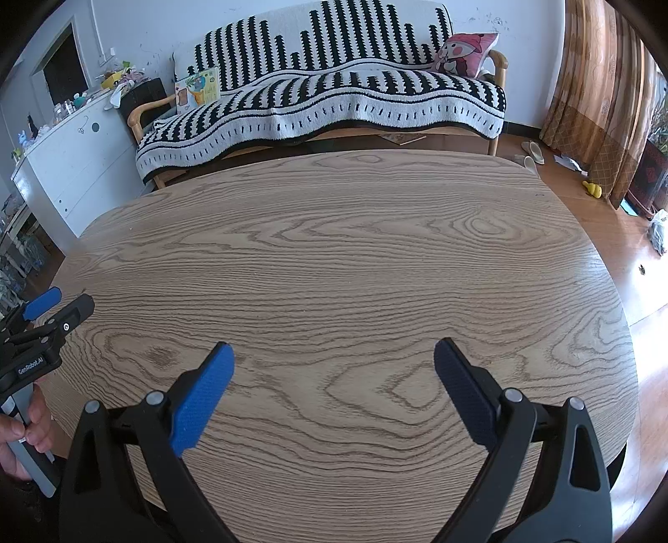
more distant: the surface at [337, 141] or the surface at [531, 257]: The surface at [337, 141].
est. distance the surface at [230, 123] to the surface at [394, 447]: 104.0 centimeters.
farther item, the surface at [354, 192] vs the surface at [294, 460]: The surface at [354, 192].
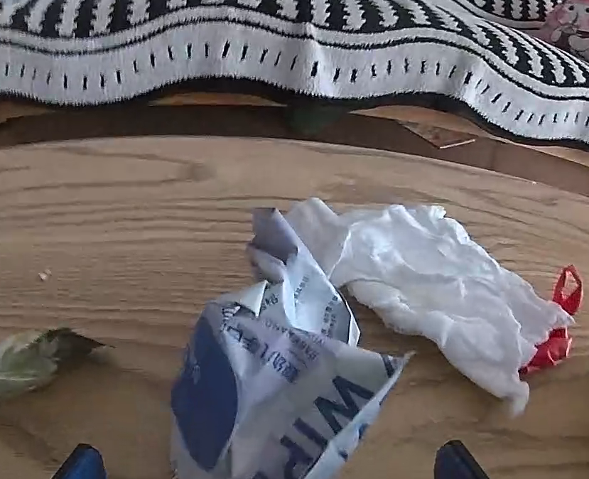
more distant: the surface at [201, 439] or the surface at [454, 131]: The surface at [454, 131].
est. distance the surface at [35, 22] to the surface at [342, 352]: 81.2 centimeters.
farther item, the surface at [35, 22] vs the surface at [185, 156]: The surface at [35, 22].
